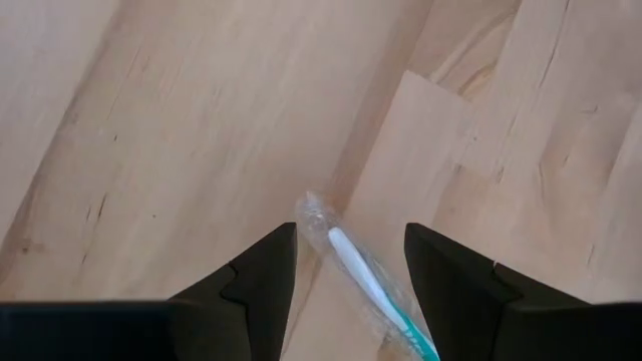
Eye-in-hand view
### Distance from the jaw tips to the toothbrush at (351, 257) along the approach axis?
about 4.2 cm

